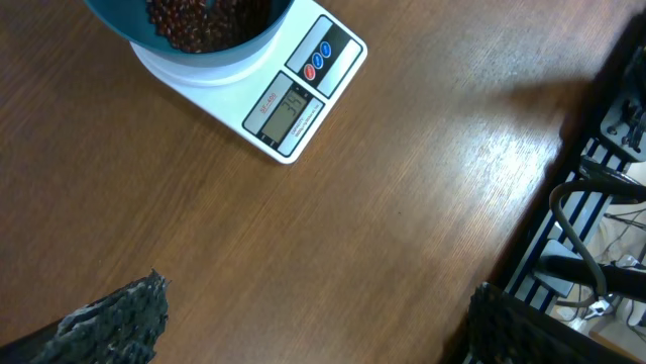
hmm, the display... left of my hand or right? left
Tell me which way, left or right, the TCP should go for the scale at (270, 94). left
how far ahead along the gripper direction is the scale approximately 9.9in
how far forward must the claw go to be level with the display approximately 10.0in
In the gripper frame, how far must I translate up or down so I'm aligned with the scale? 0.3in up
